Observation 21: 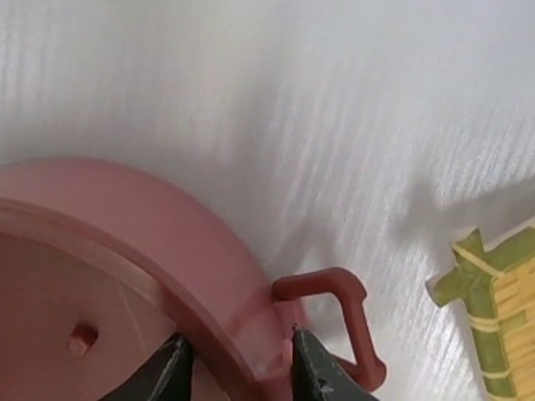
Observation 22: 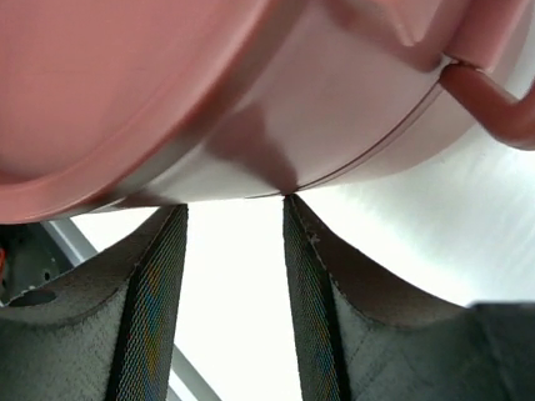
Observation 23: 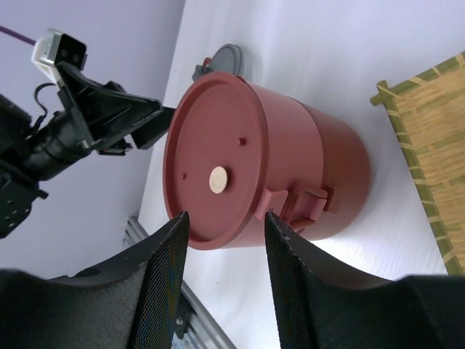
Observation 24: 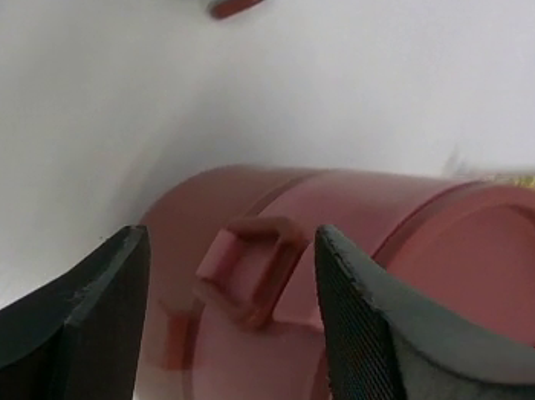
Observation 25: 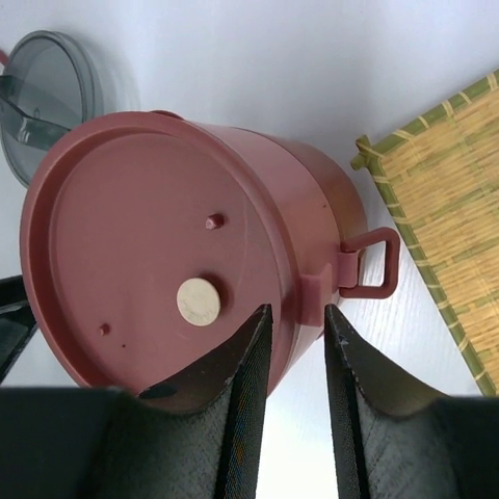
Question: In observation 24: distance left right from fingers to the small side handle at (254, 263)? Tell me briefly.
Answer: Roughly 0.9 centimetres right for the small side handle at (254, 263).

